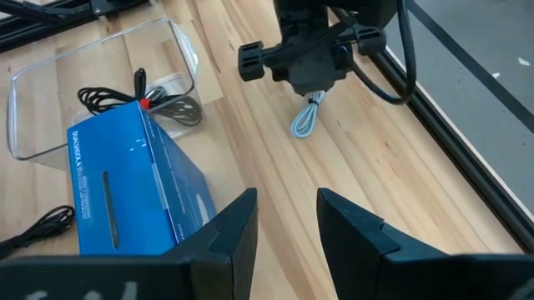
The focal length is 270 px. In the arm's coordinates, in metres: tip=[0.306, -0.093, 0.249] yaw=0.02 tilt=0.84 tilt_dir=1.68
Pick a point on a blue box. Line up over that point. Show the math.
Blue box: pixel (143, 202)
Going straight down, the gripper lands at: (295, 260)
Error right in the picture ≈ -0.103 m
Error up in the picture ≈ 0.020 m
Picture right, in the arm's axes = (cos(yaw), sin(yaw)) = (cos(0.02), sin(0.02)) = (1.000, 0.020)
Picture up, in the arm's axes = (-sin(yaw), cos(yaw)) = (-0.020, 1.000)
Move = error right × picture right + error up × picture up = -0.103 × (1.000, 0.020) + 0.020 × (-0.020, 1.000) = (-0.103, 0.018) m
Target = tip + move = (0.306, -0.093) + (-0.103, 0.018) = (0.203, -0.075) m
Length of the move = √((-0.103)² + 0.018²) = 0.105 m
Lined up before the move (within 0.02 m)? 0.105 ≥ 0.02, so no
